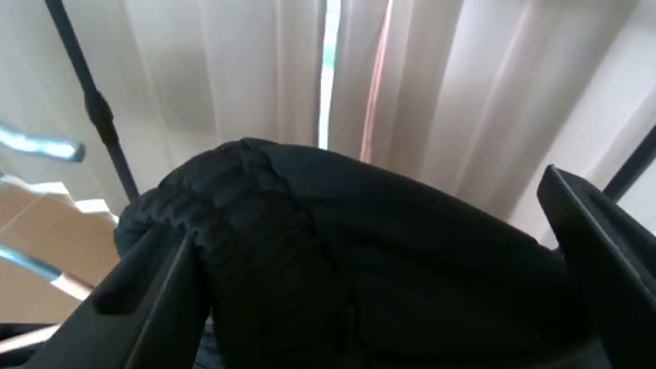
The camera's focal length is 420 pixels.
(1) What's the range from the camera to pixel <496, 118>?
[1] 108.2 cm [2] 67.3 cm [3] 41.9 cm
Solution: 2
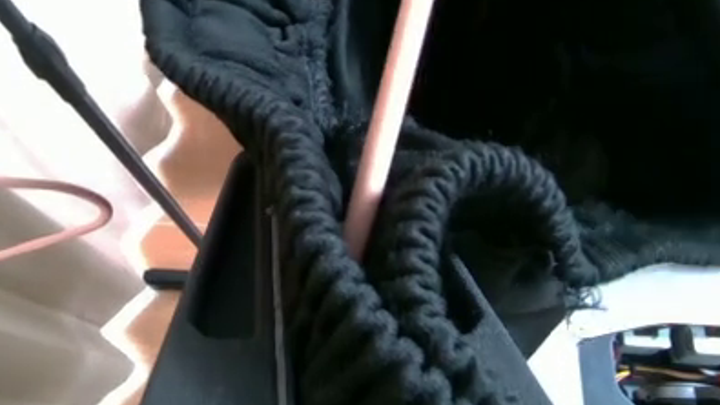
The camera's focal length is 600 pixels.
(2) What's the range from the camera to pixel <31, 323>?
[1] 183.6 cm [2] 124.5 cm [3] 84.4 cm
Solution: 3
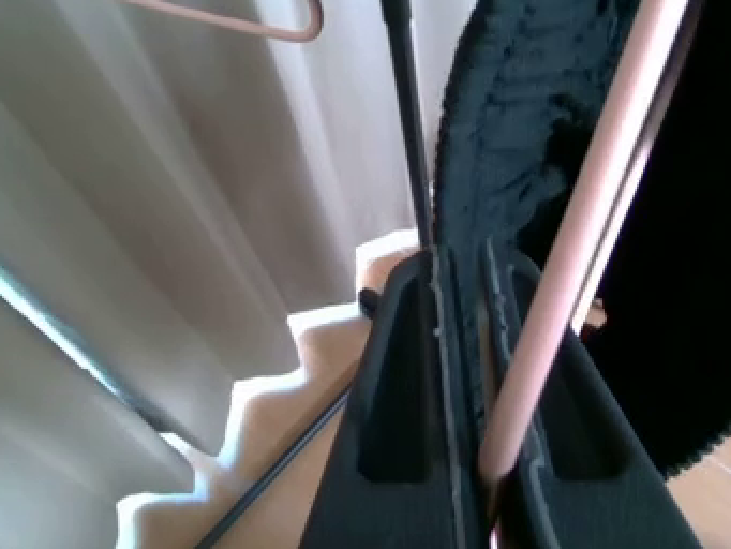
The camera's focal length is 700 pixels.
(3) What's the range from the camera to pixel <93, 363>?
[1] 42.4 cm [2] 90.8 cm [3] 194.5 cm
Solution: 2
